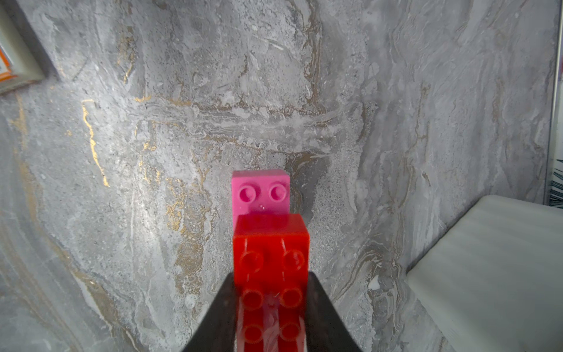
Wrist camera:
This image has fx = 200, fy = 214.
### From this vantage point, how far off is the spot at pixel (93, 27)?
About 15.2 centimetres.

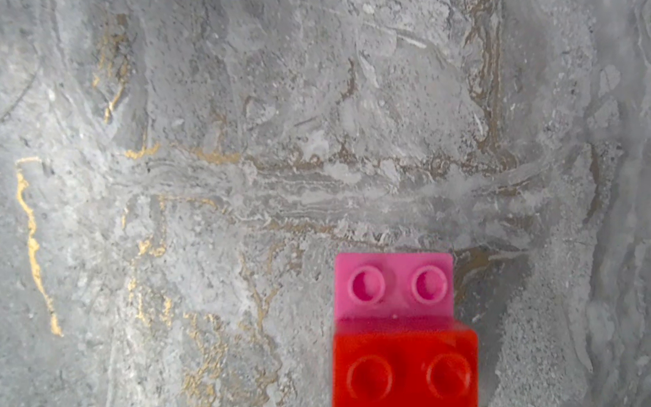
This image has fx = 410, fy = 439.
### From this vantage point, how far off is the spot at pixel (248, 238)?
About 18.6 centimetres.

